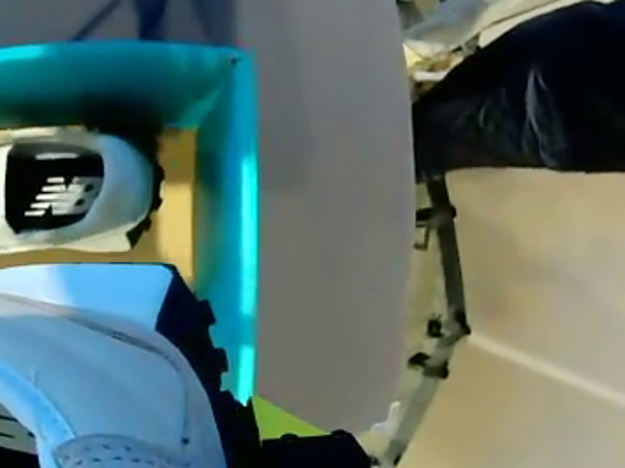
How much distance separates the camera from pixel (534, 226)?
Looks like 0.994 m.

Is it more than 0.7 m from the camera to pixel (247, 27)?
No.

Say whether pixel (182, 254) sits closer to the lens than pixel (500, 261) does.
Yes.

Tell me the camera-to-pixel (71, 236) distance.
Looks like 0.177 m.

